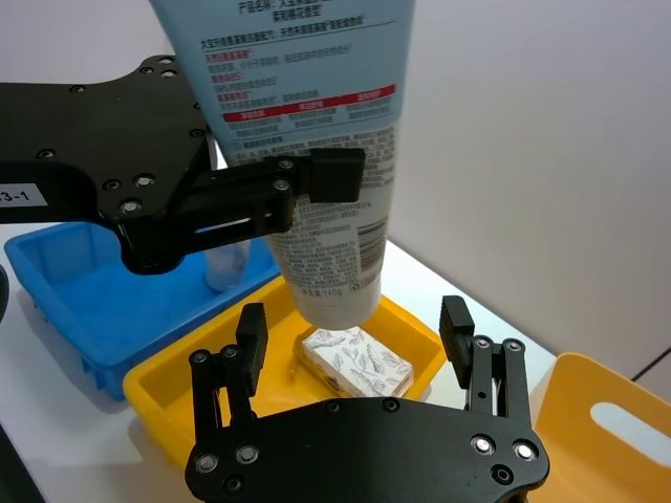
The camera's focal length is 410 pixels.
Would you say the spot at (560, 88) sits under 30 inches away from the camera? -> yes
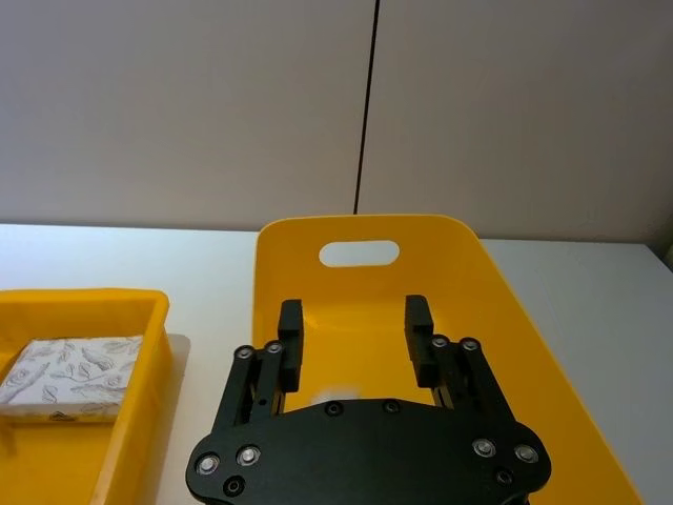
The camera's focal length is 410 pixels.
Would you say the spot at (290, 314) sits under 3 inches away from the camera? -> no
